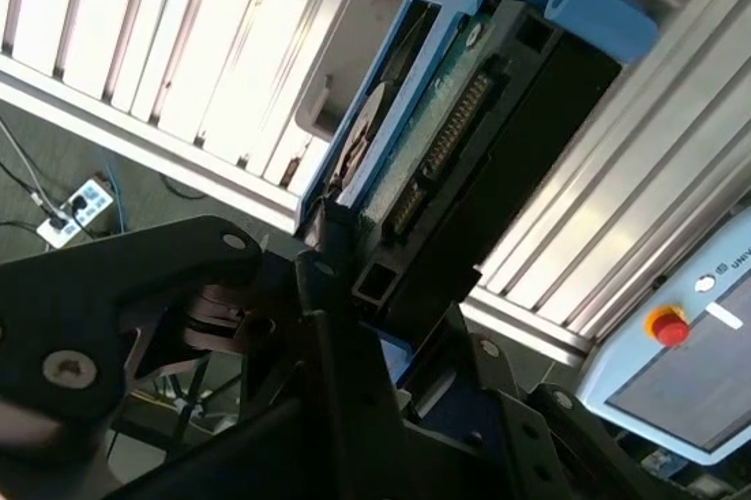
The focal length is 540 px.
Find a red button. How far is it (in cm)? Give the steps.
Pixel: (669, 329)
Opposite edges: (658, 317), (682, 341)
Size in pixels = sqrt((682 - 658)**2 + (341 - 317)**2) = 34 px
Physical size ~ 3.0 cm
Distance = focal length * physical size / size in pixels = 540 * 3.0 / 34 = 47.6 cm
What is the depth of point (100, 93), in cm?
43.7
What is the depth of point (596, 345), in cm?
55.2
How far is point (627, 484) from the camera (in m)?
0.099
